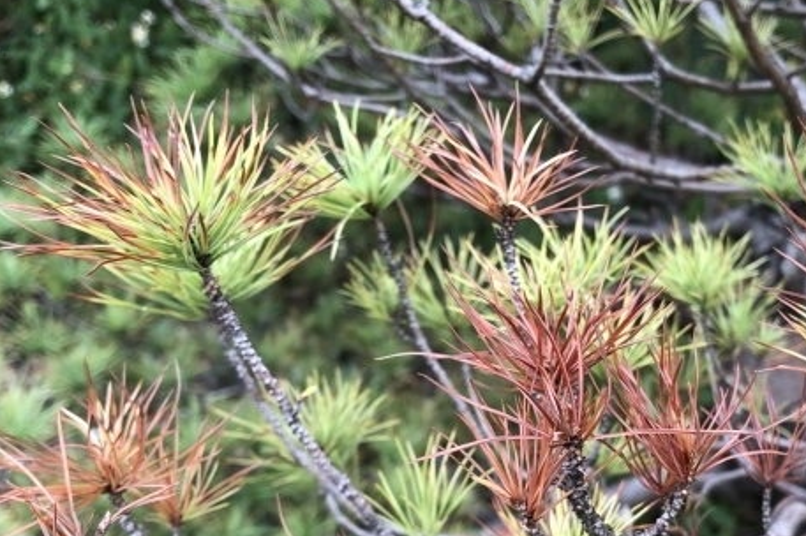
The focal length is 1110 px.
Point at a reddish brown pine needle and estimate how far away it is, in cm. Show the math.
Position in the image: (501, 168)
Edge pixels: (420, 150), (584, 189)
Apparent size = sqrt((584 - 420)^2 + (189 - 150)^2) = 169 px
Real size ≈ 12.0 cm
Distance from the camera = focal length * real size / apparent size = 1110 * 12.0 / 169 = 78.8 cm
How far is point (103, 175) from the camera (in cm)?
71.0
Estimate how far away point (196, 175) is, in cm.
74.3
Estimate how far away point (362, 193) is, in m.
0.887
